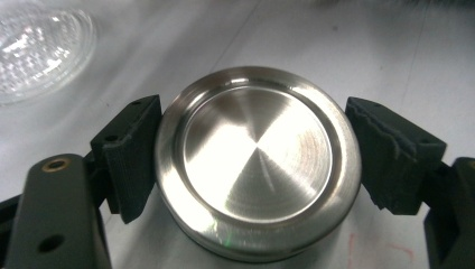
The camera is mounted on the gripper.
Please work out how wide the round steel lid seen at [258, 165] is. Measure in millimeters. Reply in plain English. The round steel lid seen at [258, 165] is approximately 65 mm in width.
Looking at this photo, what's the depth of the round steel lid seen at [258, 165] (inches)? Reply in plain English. Relative to the camera, the round steel lid seen at [258, 165] sits at a depth of 3.1 in.
